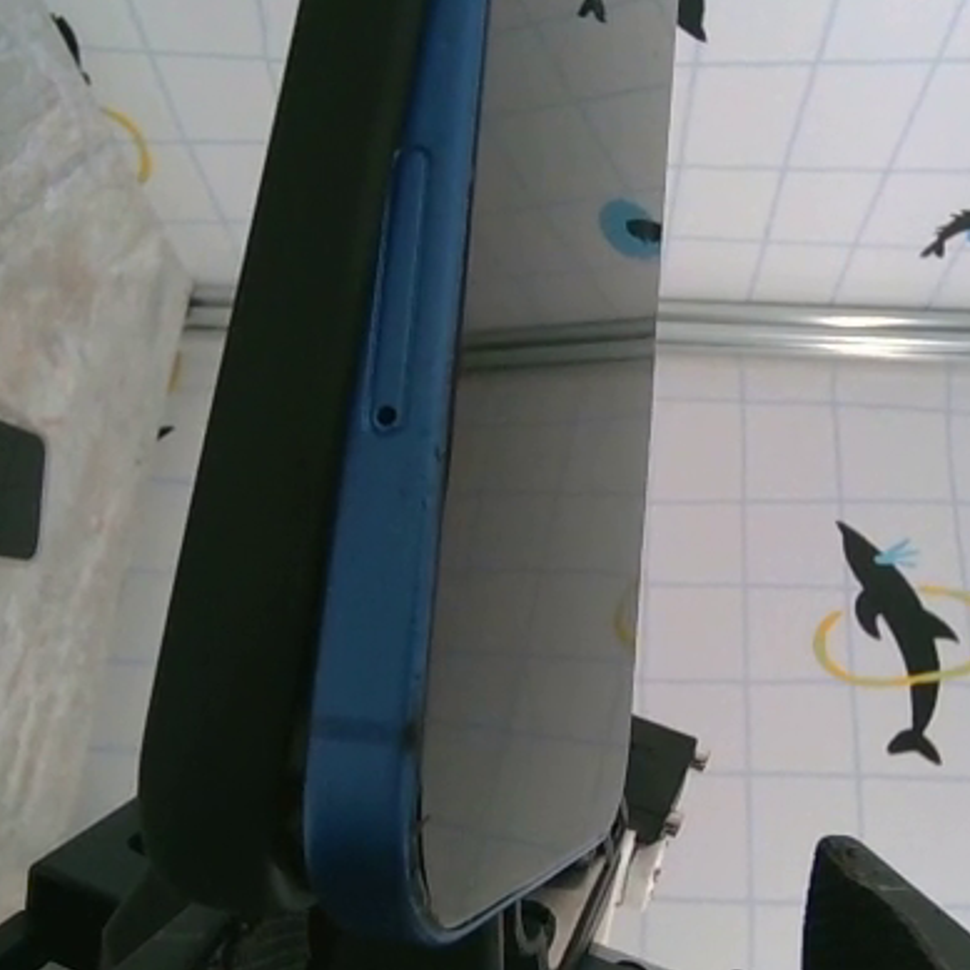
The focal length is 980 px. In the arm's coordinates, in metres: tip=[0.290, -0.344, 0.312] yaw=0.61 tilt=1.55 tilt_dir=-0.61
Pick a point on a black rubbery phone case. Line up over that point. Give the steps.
Black rubbery phone case: at (278, 452)
Going straight down, the gripper lands at: (488, 889)
Error right in the picture: about 0.042 m, ignoring height (the point only appears left of the landing spot because of the viewpoint)
Error up in the picture: about 0.028 m
Picture right, in the arm's axes = (cos(yaw), sin(yaw)) = (cos(0.61), sin(0.61)) = (0.820, 0.573)
Picture up, in the arm's axes = (-sin(yaw), cos(yaw)) = (-0.573, 0.820)
Move = error right * picture right + error up * picture up = 0.042 * (0.820, 0.573) + 0.028 * (-0.573, 0.820) = (0.018, 0.047) m
New position = tip + move = (0.290, -0.344) + (0.018, 0.047) = (0.308, -0.297) m
Distance to move = sqrt(0.018^2 + 0.047^2) = 0.050 m
Lined up already (within 0.02 m)? 0.050 >= 0.02, so no
